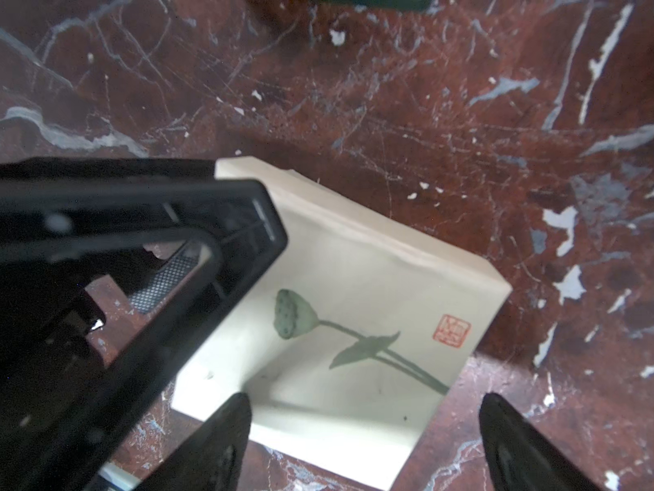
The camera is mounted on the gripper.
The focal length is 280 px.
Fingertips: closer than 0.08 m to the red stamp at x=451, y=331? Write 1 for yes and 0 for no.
1
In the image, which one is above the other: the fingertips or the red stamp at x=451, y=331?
the red stamp at x=451, y=331
